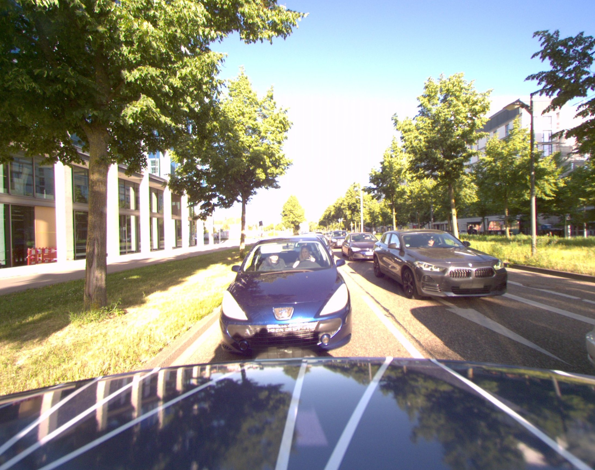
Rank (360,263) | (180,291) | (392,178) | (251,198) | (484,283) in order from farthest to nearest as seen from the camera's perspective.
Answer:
(392,178)
(251,198)
(360,263)
(180,291)
(484,283)

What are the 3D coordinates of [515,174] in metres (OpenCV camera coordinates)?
(20.63, -5.73, 22.58)

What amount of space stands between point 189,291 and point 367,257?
24.9ft

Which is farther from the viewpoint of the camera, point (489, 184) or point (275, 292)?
point (489, 184)

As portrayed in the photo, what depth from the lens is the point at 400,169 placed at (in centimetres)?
2207

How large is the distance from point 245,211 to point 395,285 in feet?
32.9

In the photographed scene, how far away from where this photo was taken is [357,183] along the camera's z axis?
142 feet

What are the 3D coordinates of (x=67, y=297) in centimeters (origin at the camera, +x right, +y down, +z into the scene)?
(-629, 170, 706)

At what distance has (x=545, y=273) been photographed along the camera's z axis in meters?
7.39

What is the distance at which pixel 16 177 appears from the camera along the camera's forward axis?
17392mm

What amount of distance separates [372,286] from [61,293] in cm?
918

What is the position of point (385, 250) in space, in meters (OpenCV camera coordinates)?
(2.59, 0.46, 7.21)

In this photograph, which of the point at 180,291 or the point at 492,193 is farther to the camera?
the point at 492,193

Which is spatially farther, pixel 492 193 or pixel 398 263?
pixel 492 193

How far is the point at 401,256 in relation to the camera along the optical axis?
593 centimetres

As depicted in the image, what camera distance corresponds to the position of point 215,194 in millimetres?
14679

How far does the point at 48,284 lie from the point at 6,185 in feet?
38.0

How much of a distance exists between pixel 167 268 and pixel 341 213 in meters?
47.7

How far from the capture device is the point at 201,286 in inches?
303

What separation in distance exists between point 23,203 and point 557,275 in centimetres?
2490

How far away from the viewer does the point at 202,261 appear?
14.8 meters

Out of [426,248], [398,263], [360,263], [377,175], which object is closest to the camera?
[398,263]

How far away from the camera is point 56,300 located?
21.9ft
